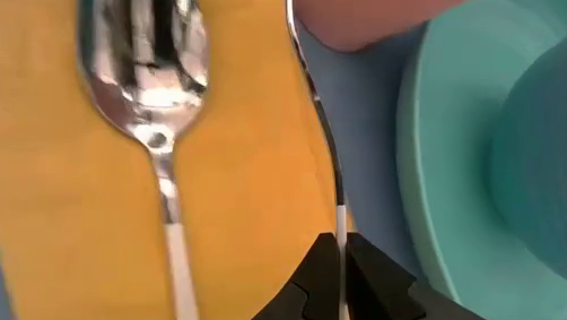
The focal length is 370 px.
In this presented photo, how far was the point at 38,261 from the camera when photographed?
11.5 cm

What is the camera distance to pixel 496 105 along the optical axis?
0.23m

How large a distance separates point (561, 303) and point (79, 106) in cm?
29.7

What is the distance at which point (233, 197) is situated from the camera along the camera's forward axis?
0.478 ft

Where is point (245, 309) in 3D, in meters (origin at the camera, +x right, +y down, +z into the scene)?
(-0.014, 0.058, 0.139)

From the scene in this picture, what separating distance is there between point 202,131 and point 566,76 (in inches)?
6.09

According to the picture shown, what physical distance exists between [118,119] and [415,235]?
12.9 centimetres

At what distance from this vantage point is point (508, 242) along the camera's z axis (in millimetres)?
215

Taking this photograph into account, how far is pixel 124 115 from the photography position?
128 mm

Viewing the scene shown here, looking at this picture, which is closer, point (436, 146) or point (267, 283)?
point (267, 283)

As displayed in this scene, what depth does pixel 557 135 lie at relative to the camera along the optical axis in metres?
0.15

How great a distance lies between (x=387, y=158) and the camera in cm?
18.6

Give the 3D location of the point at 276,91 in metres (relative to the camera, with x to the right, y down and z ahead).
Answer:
(-0.003, -0.030, 0.161)

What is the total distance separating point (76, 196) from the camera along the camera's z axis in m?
0.12

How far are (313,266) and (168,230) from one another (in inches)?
2.78

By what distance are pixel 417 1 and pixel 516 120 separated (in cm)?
8.4

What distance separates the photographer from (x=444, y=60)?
210mm

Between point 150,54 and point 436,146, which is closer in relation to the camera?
point 150,54

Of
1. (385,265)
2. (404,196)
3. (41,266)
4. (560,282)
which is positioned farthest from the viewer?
(560,282)

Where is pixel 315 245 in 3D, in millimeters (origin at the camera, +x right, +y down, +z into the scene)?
(9, 23, 95)

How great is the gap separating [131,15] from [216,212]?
0.07 m

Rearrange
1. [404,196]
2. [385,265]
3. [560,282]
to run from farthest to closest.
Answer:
[560,282], [404,196], [385,265]

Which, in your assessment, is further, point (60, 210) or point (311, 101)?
point (311, 101)
